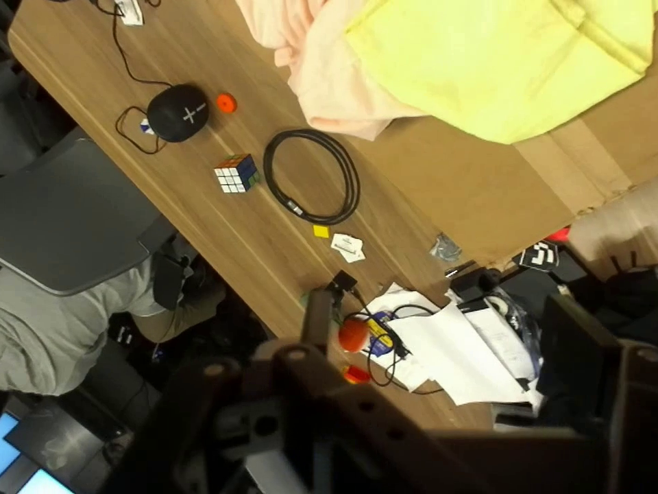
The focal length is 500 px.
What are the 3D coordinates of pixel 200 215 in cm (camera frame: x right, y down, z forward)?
(-31.4, -7.8, 124.2)

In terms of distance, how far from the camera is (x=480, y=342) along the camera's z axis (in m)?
1.04

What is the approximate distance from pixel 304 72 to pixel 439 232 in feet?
1.85

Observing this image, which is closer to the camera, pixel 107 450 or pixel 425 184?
pixel 425 184

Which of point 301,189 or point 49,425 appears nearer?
point 301,189

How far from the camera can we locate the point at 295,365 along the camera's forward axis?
0.12 m

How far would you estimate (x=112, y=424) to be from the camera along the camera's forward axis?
253.7 cm

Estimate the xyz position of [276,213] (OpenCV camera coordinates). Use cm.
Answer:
(-11.7, -7.4, 113.0)

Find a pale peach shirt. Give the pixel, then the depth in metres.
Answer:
[345,95], 0.484 metres

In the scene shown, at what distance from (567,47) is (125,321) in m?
2.42

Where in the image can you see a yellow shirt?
[508, 68]

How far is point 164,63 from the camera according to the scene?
1.00 meters

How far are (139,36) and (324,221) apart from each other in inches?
19.99

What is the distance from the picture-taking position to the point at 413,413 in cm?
138.5

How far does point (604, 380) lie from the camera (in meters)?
0.12

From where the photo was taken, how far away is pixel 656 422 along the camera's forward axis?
0.09 m

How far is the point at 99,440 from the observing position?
2.55m

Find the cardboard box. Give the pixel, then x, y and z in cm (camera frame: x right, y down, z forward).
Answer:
(468, 192), at (16.4, -6.4, 58.3)

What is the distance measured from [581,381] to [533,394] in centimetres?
97.8

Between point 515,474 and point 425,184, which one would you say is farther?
point 425,184
